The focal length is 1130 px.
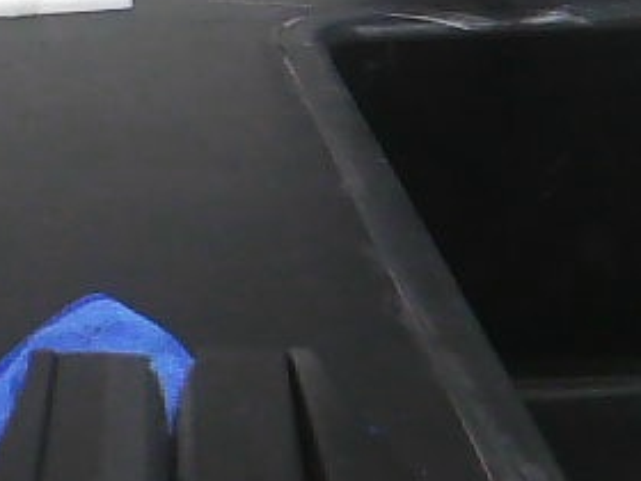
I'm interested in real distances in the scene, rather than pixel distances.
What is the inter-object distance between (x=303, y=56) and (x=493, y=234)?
19.9 cm

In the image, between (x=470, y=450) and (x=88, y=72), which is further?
(x=88, y=72)

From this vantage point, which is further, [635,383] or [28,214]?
[635,383]

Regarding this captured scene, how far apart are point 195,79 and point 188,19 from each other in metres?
0.087

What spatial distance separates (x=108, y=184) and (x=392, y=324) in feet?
0.501

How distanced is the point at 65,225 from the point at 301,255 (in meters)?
0.101

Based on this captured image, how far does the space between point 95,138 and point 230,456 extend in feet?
1.522

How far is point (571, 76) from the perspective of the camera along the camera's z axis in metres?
0.716

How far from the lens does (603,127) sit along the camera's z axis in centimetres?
74.0

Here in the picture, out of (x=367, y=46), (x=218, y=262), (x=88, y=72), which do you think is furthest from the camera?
(x=367, y=46)

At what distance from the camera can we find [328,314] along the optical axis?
43.4cm

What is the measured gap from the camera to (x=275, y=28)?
674 mm

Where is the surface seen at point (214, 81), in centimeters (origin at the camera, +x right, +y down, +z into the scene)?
(-5.6, -8.6, 60.9)

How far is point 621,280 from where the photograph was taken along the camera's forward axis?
0.805m

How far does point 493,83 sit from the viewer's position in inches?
27.88

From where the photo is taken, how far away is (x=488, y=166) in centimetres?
73.7

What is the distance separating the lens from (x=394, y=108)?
70.4 cm

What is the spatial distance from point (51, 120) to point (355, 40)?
0.203 metres

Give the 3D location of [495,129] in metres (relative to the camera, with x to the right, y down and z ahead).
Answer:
(0.108, -0.069, 0.724)

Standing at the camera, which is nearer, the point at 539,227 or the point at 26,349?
the point at 26,349

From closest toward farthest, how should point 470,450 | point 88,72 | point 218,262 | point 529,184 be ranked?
1. point 470,450
2. point 218,262
3. point 88,72
4. point 529,184

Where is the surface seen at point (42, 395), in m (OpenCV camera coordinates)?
(-0.025, 0.014, 0.104)

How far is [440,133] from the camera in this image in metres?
0.718
